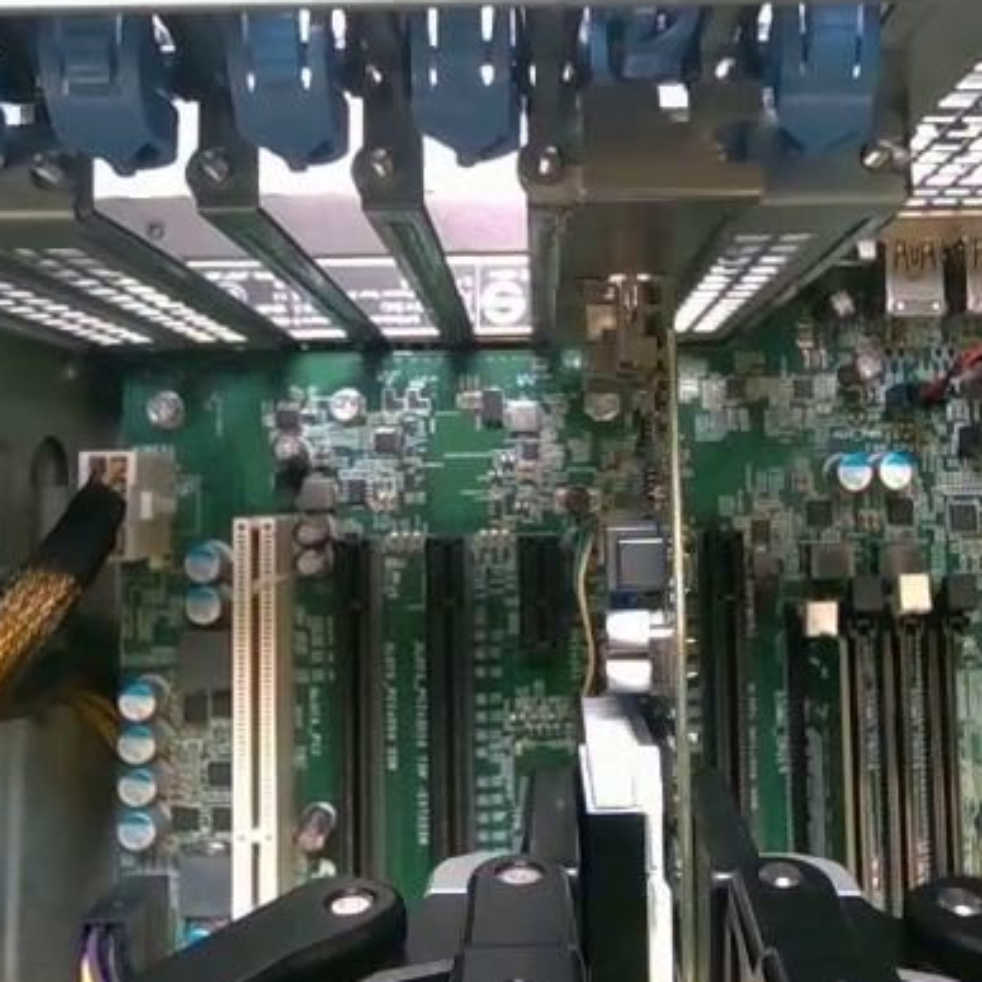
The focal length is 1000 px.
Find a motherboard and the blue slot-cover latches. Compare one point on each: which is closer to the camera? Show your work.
Motherboard: pixel (937, 488), depth ≈ 22.9 cm
Blue slot-cover latches: pixel (290, 72), depth ≈ 10.8 cm
Comparison: 10.8 < 22.9
Closer to the camera: blue slot-cover latches
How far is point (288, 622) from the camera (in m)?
0.219
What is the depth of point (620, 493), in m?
0.228
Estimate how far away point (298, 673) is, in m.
0.223
